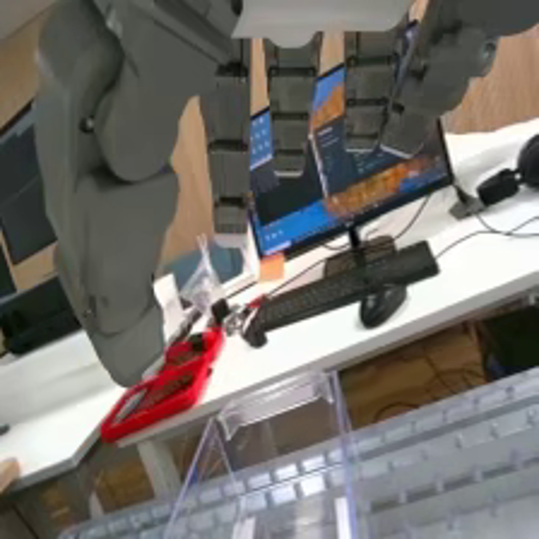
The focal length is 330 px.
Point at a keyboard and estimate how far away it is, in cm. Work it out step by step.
Position in the image: (417, 263)
Edge pixels: (259, 315), (433, 257)
Span in the image = sqrt((433 - 259)^2 + (315 - 257)^2) = 183 px
True span ≈ 41.9 cm
Depth = focal length * true span / span in the image = 330 * 41.9 / 183 = 75.6 cm
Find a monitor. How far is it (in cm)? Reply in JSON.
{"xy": [338, 188], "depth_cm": 91.1}
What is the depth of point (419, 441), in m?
0.25
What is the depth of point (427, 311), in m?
0.55
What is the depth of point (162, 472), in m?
0.67
